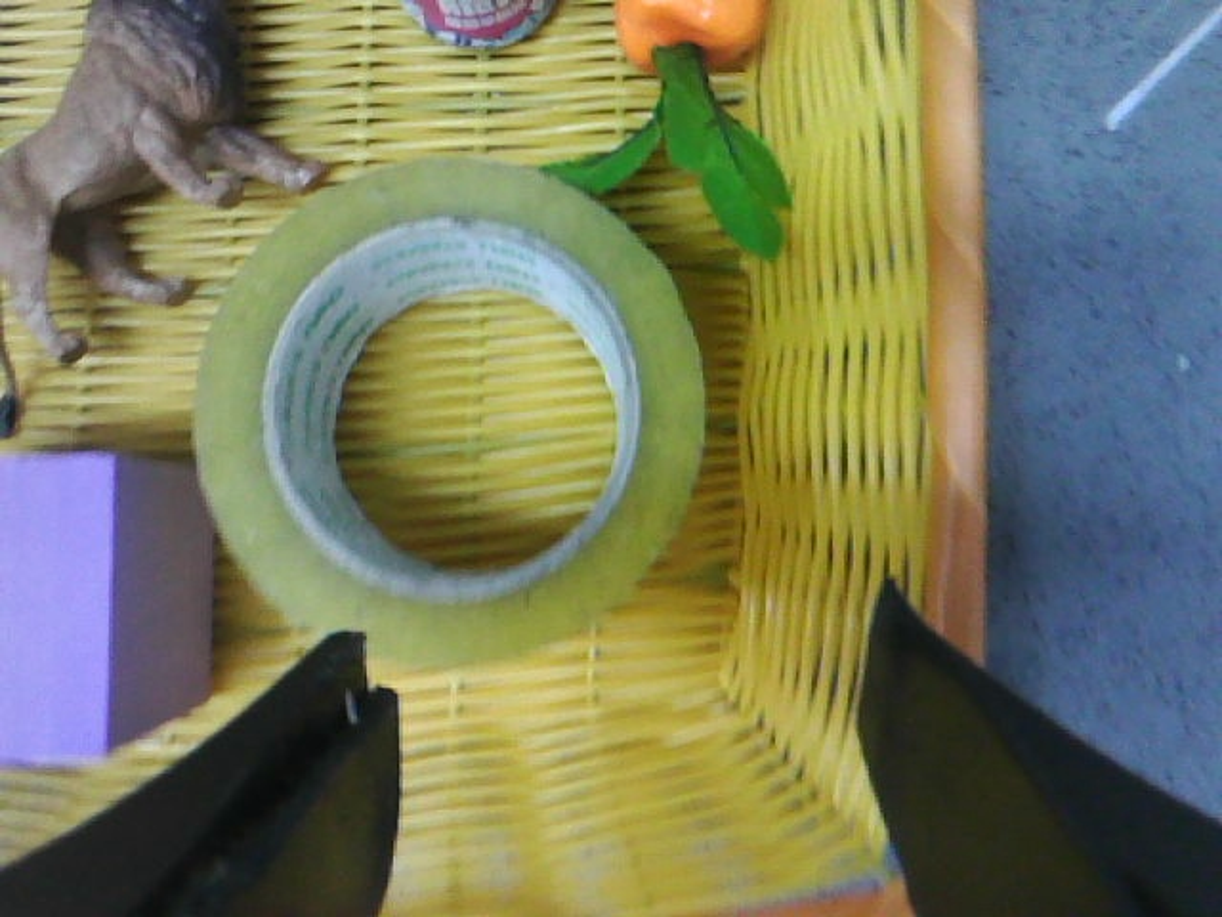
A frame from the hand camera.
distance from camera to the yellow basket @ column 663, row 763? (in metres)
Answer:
About 0.236 metres from the camera.
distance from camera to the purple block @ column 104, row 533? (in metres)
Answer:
About 0.196 metres from the camera.
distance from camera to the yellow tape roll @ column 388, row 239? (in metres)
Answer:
About 0.216 metres from the camera.
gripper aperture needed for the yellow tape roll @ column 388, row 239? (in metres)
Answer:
It measures about 0.113 metres.
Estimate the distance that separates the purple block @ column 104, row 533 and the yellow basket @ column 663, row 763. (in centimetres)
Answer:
approx 13.9 centimetres
